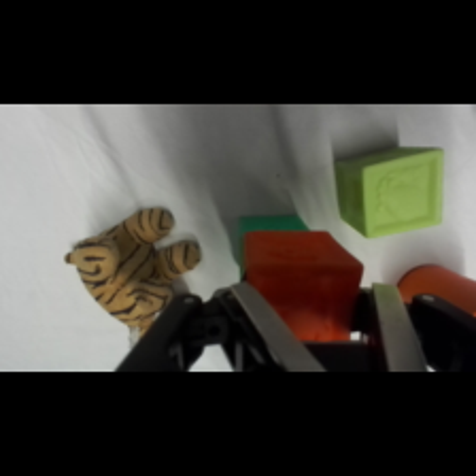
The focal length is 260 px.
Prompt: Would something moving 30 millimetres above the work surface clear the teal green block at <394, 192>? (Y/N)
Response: N

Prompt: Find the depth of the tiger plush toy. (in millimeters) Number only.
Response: 202

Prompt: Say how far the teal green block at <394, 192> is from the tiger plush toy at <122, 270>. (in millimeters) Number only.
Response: 211

